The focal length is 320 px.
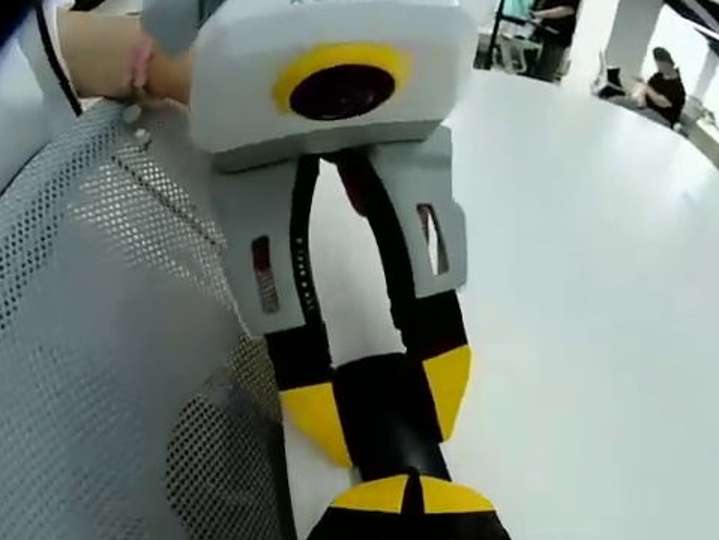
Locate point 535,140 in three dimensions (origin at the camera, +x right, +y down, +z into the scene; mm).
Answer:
(211, -175, 334)

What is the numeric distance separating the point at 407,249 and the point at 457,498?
0.085m

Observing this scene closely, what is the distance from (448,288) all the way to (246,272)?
74mm

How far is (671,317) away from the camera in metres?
0.161

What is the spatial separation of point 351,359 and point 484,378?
0.071 meters

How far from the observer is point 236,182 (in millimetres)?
100

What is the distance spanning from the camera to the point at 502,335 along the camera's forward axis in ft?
0.544

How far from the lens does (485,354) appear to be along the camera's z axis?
159 mm

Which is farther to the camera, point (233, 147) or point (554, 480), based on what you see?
point (554, 480)

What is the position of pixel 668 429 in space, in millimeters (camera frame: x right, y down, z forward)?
(195, 94, 108)

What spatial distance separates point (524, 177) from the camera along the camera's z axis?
27.2cm

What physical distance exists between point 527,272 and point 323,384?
0.157 metres

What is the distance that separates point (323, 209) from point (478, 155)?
172mm

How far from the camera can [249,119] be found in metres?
0.067

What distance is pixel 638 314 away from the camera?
0.546 feet

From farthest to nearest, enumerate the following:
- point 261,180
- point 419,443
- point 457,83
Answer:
point 419,443
point 261,180
point 457,83

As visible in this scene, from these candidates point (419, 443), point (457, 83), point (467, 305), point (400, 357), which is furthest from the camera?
point (467, 305)

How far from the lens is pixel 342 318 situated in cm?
18.0

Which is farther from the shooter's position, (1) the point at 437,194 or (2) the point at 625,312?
(2) the point at 625,312

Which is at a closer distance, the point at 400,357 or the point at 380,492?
the point at 380,492

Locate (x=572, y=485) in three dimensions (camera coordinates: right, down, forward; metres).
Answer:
(0.105, 0.106, 0.105)

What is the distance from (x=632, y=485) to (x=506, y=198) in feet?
0.785

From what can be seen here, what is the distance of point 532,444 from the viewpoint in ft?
0.406
